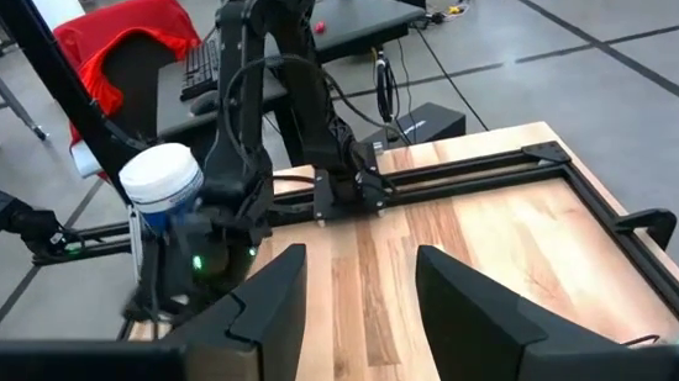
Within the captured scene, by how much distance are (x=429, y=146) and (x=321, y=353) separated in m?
0.473

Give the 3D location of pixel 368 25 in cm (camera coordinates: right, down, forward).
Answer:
(7.6, -43.9, 106.7)

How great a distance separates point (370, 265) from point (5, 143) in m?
4.364

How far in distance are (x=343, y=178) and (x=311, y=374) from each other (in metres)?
0.317

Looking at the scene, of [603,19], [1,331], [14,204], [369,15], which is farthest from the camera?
[603,19]

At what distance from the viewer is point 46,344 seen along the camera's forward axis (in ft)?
0.113

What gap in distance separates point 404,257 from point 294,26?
0.363 metres

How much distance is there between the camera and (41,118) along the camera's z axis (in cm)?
387.4

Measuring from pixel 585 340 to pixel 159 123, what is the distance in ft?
3.753

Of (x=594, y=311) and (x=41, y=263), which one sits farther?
(x=41, y=263)

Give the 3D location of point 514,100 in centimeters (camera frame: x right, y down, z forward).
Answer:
(107.6, -55.6, 251.1)

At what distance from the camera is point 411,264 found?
0.604 metres

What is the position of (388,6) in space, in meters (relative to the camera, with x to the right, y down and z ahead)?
(0.139, -0.528, 1.156)

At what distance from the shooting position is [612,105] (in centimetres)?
228.6

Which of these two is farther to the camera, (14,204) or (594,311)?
(14,204)

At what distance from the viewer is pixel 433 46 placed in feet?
11.069

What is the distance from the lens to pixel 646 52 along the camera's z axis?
8.699 ft

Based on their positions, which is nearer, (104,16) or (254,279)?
(254,279)

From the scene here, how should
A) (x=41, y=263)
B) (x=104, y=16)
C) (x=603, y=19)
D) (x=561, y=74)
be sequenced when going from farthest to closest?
(x=603, y=19), (x=561, y=74), (x=104, y=16), (x=41, y=263)

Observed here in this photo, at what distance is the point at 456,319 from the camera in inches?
3.16

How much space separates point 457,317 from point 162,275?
39.2cm

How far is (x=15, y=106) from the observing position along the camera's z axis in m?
3.383

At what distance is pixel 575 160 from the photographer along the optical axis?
0.689m
